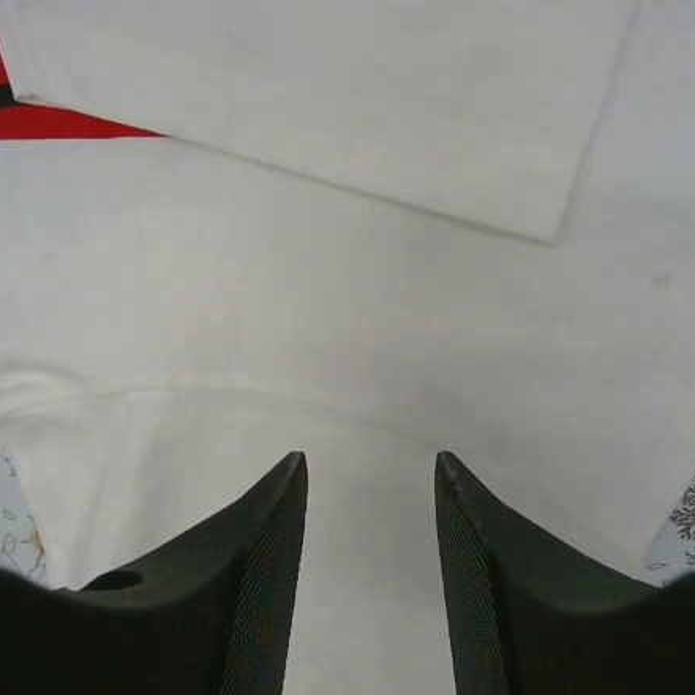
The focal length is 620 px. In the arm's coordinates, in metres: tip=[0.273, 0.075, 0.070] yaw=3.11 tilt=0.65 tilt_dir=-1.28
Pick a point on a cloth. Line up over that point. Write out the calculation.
Cloth: at (443, 106)
Where the gripper would land: (414, 399)
Offset right in the picture ≈ 0.008 m
Offset up in the picture ≈ 0.088 m
Picture right, in the arm's axes = (cos(yaw), sin(yaw)) = (cos(3.11), sin(3.11)) = (-1.000, 0.032)
Picture up, in the arm's axes = (-sin(yaw), cos(yaw)) = (-0.032, -1.000)
Move = offset right × picture right + offset up × picture up = 0.008 × (-1.000, 0.032) + 0.088 × (-0.032, -1.000) = (-0.011, -0.088) m
Target = tip + move = (0.273, 0.075) + (-0.011, -0.088) = (0.262, -0.013) m
Distance to move = √((-0.011)² + (-0.088)²) = 0.089 m
Lined up to begin with (within 0.02 m)? 0.089 ≥ 0.02, so no
